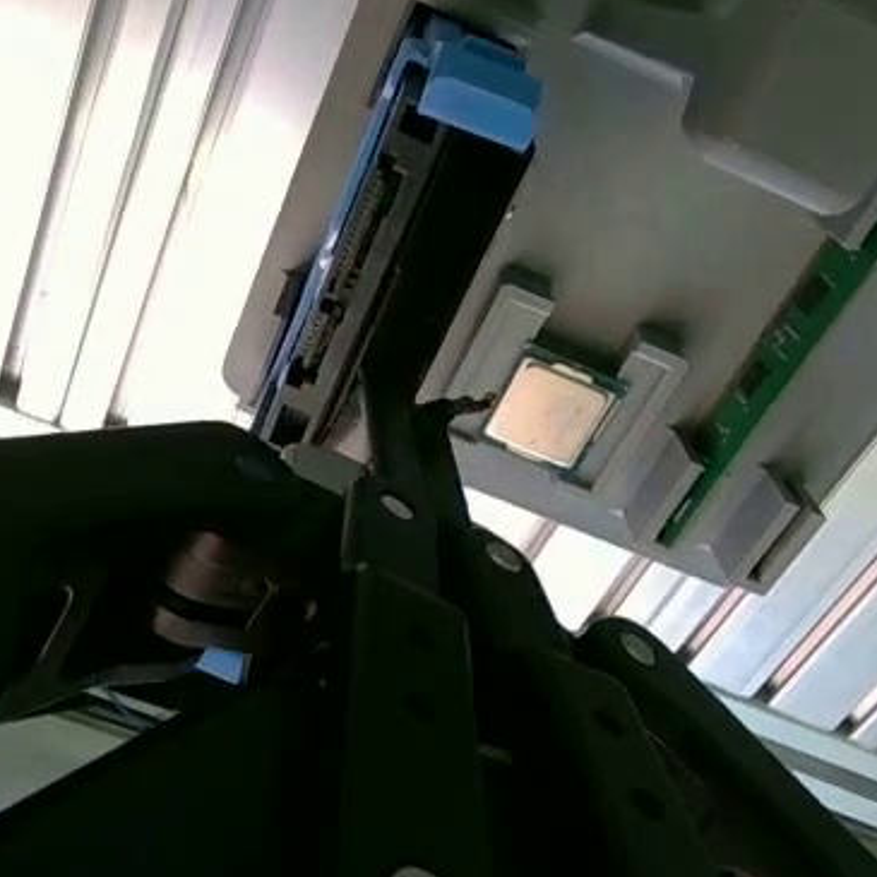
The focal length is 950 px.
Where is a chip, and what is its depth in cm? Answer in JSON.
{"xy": [549, 412], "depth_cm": 30.5}
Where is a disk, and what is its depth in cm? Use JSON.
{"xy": [428, 210], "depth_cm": 14.6}
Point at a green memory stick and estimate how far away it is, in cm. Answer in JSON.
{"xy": [801, 339], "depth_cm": 27.6}
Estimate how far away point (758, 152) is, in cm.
14.6
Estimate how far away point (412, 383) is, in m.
0.160
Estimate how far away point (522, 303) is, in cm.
28.9
